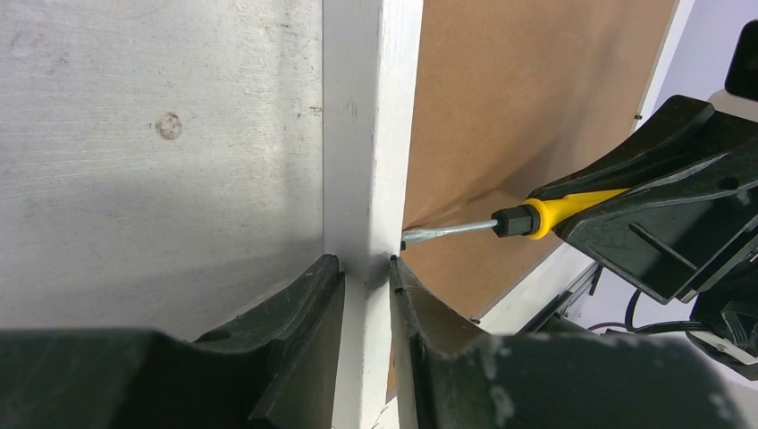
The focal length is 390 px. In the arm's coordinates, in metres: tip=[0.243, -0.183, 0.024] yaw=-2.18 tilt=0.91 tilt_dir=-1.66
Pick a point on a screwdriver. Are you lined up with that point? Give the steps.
Screwdriver: pixel (530, 219)
Where the gripper would land if it went straight down: (363, 263)
Offset right in the image ≈ 0.086 m
Offset up in the image ≈ -0.003 m
Image right, in the arm's axes = (cos(yaw), sin(yaw)) = (cos(-2.18), sin(-2.18)) = (-0.572, -0.820)
Image up, in the arm's axes = (-sin(yaw), cos(yaw)) = (0.820, -0.572)
Move = offset right × image right + offset up × image up = 0.086 × (-0.572, -0.820) + (-0.003) × (0.820, -0.572) = (-0.052, -0.069) m
Goal = tip + move = (0.243, -0.183) + (-0.052, -0.069) = (0.191, -0.252) m
Length of the move = √((-0.052)² + (-0.069)²) = 0.086 m
Lined up (within 0.02 m)? 0.086 ≥ 0.02, so no
